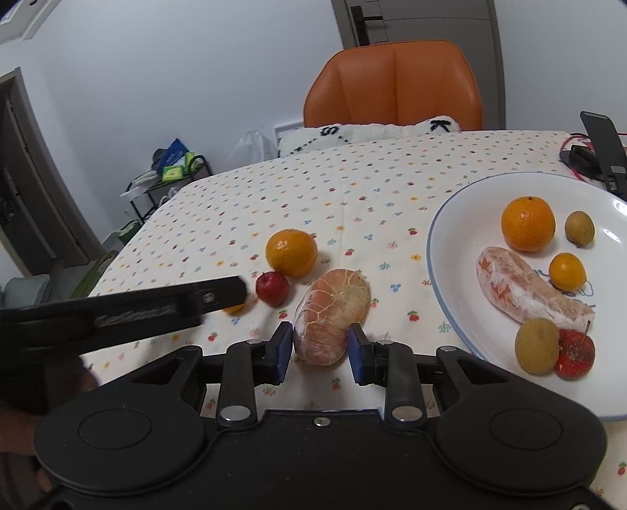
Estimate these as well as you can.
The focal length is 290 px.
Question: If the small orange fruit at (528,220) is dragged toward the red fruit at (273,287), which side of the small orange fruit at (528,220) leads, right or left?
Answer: left

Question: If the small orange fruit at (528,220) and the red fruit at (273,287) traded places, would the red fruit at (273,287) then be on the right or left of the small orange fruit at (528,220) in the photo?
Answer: right

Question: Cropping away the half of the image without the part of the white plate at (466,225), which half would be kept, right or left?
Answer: right

